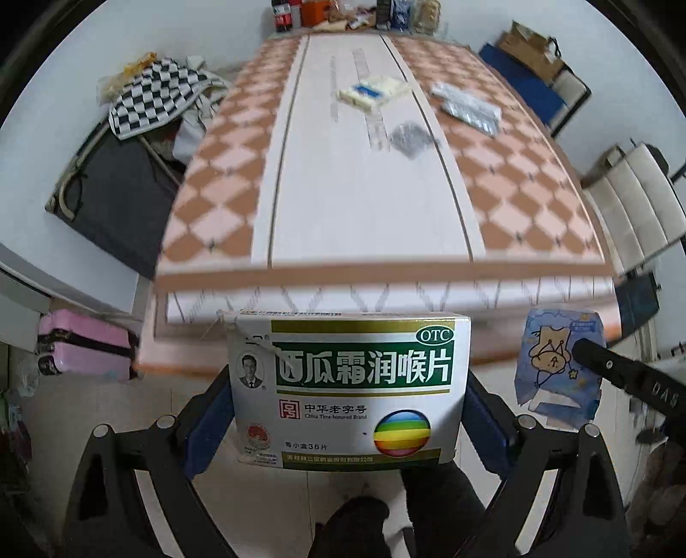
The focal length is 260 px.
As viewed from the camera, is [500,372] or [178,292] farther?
[500,372]

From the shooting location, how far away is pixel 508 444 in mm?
60

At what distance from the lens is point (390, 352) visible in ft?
0.30

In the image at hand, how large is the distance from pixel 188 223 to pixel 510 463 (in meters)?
0.36

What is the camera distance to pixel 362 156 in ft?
1.02

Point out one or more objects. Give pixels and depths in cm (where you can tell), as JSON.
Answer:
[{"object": "leaflet", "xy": [467, 105], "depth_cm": 36.3}, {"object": "pink suitcase", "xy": [81, 348]}, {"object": "checkered cloth", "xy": [154, 94]}, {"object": "table", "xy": [343, 214], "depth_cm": 28.0}, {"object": "dark folding cot", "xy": [112, 198]}, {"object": "blister pack", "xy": [409, 137], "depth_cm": 32.4}]

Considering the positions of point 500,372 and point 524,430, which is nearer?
point 524,430

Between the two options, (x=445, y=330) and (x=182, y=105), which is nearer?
(x=445, y=330)

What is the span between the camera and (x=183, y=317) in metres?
0.25

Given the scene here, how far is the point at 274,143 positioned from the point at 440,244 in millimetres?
266

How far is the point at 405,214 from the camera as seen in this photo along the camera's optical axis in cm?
28.0

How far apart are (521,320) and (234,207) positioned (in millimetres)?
357

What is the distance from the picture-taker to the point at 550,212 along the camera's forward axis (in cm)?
28.6

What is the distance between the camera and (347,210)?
0.28m

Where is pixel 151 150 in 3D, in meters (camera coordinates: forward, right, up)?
(0.690, -0.737, 0.538)

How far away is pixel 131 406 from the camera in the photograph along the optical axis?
0.83m

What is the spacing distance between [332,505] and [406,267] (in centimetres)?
96.9

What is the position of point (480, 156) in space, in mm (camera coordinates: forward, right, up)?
(316, 202, 200)
